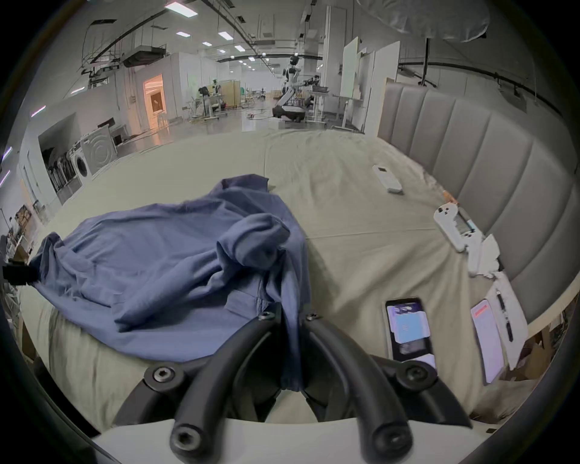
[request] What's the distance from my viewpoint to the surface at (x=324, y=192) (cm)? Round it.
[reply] The surface at (x=324, y=192) sits about 36 centimeters away.
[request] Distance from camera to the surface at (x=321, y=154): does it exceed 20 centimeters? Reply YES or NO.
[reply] YES
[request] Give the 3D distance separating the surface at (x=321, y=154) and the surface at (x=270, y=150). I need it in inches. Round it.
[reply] ~7 inches
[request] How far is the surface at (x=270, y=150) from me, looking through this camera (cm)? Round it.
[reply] Estimated at 54 centimeters.
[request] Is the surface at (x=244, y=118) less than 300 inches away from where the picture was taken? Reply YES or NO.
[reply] YES
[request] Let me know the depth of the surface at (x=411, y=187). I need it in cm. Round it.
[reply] Somewhere near 41 centimeters.
